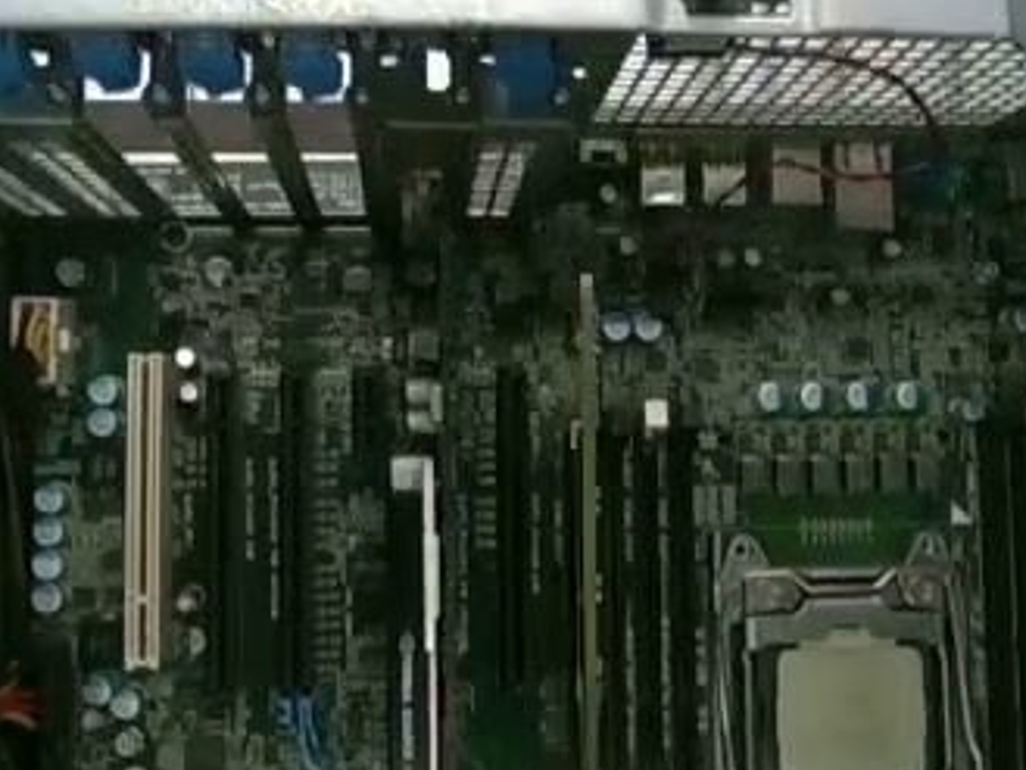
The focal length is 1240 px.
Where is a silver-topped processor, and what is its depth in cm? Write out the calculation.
Pixel: (849, 715)
Edge pixels: (778, 717), (927, 717)
Apparent span = 927 - 778 = 149 px
Actual span ≈ 4.4 cm
Depth = focal length * actual span / apparent span = 1240 * 4.4 / 149 = 36.6 cm
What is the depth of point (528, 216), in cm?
35.7
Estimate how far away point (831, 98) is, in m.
0.310
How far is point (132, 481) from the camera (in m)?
0.334
